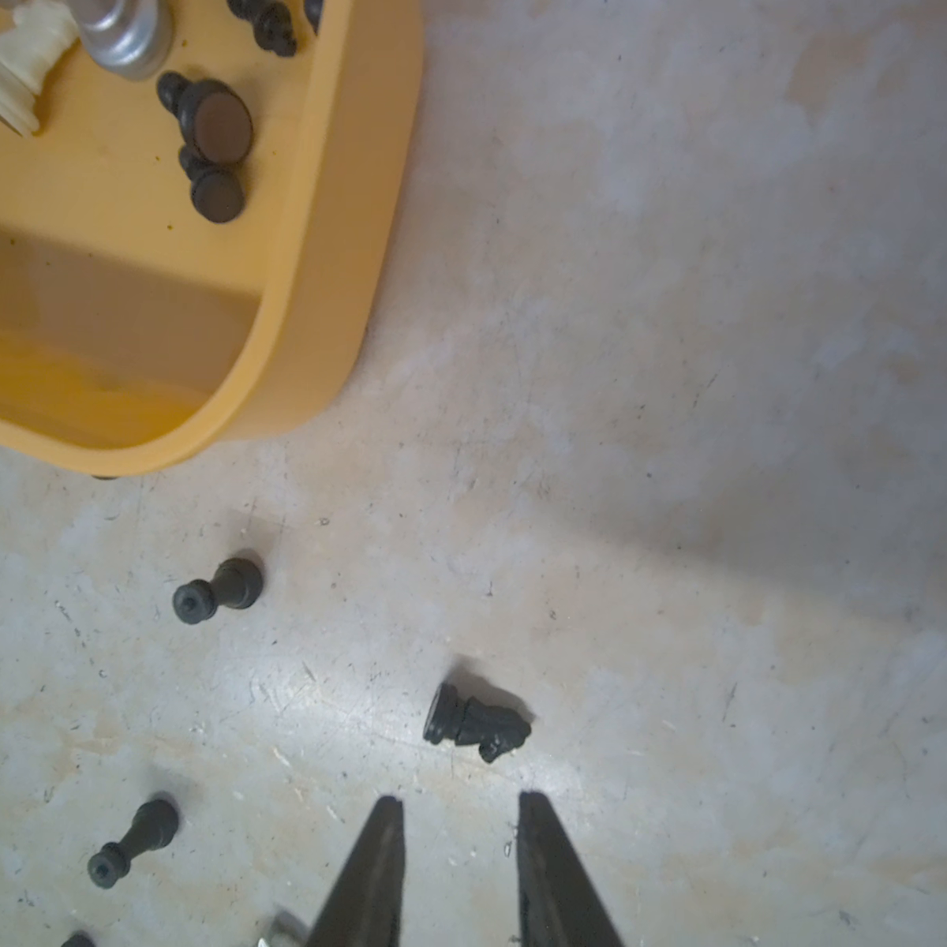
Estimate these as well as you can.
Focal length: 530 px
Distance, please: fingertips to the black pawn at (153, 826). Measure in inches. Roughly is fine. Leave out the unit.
7
